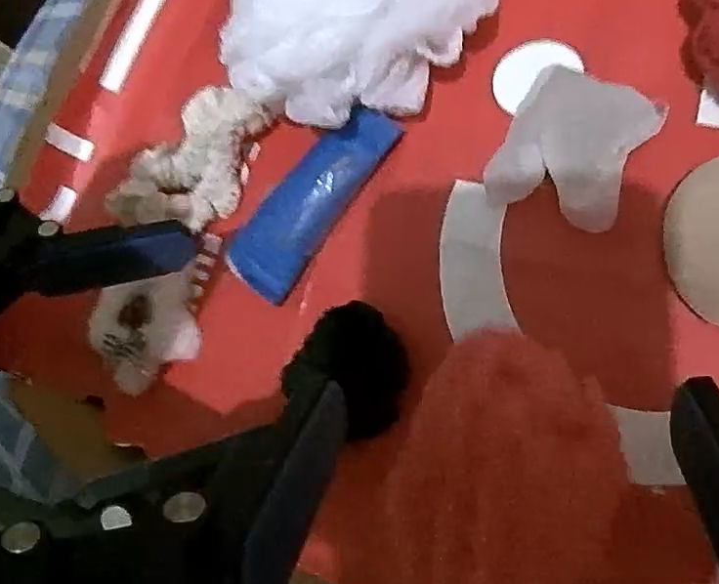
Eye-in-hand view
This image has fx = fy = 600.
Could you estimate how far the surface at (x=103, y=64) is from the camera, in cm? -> approx. 26.2 centimeters
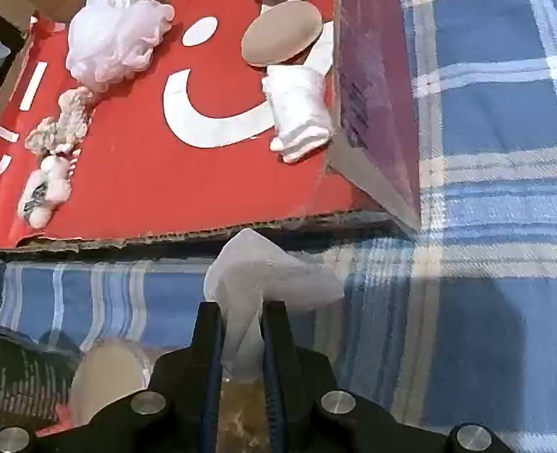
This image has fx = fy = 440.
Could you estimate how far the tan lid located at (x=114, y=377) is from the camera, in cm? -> approx. 11.9 centimeters
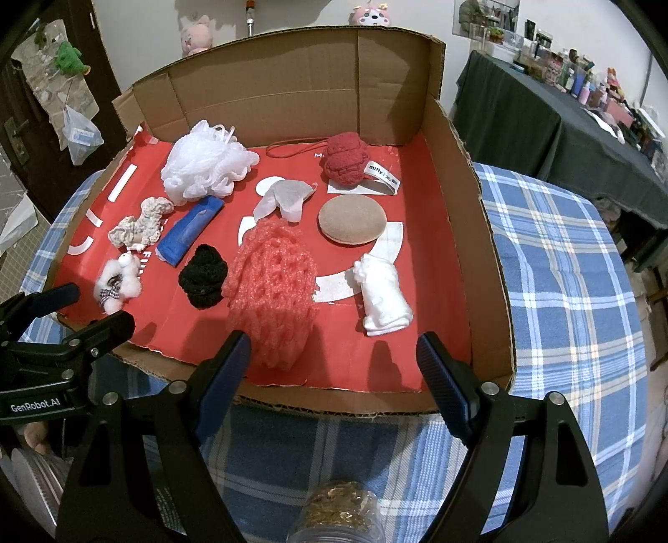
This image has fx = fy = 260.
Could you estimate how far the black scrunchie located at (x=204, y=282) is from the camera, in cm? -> approx. 16.2 centimeters
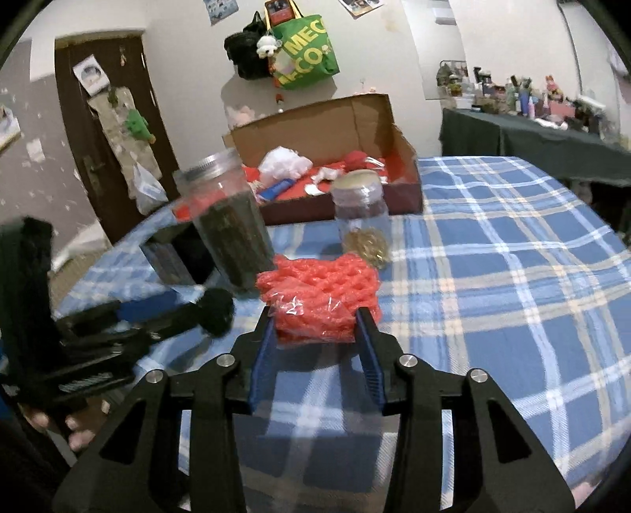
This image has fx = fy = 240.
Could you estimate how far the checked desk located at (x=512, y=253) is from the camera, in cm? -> approx. 16.8 centimeters
